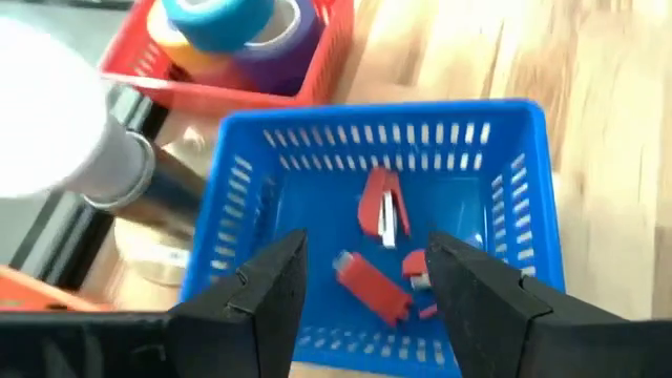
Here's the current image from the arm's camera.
(1) The blue basket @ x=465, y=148 closer than 0.044 m to the fingertips?
Solution: no
